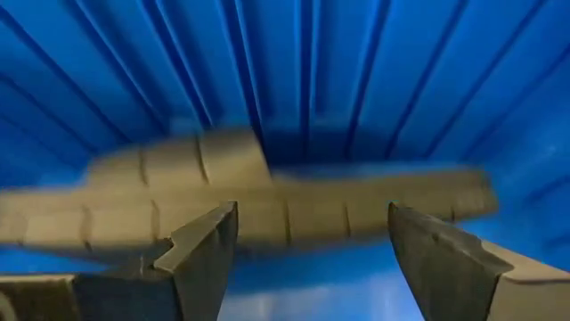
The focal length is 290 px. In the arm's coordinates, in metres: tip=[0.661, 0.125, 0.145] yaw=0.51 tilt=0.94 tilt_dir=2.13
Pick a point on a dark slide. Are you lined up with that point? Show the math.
Dark slide: at (267, 201)
Going straight down, the gripper lands at: (313, 226)
Error right in the picture ≈ -0.019 m
Error up in the picture ≈ 0.009 m
Picture right, in the arm's axes = (cos(yaw), sin(yaw)) = (cos(0.51), sin(0.51)) = (0.873, 0.488)
Picture up, in the arm's axes = (-sin(yaw), cos(yaw)) = (-0.488, 0.873)
Move = error right × picture right + error up × picture up = -0.019 × (0.873, 0.488) + 0.009 × (-0.488, 0.873) = (-0.021, -0.001) m
Goal = tip + move = (0.661, 0.125) + (-0.021, -0.001) = (0.640, 0.124) m
Length of the move = √((-0.021)² + (-0.001)²) = 0.021 m
Lined up (within 0.02 m)? 0.021 ≥ 0.02, so no
